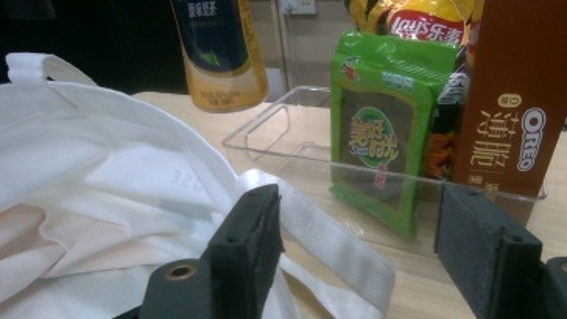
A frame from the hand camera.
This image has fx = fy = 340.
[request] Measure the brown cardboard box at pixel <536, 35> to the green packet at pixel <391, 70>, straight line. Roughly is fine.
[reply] 0.09 meters
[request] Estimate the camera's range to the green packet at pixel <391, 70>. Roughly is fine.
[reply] 0.24 meters
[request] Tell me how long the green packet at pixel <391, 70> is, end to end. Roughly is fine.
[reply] 0.14 meters
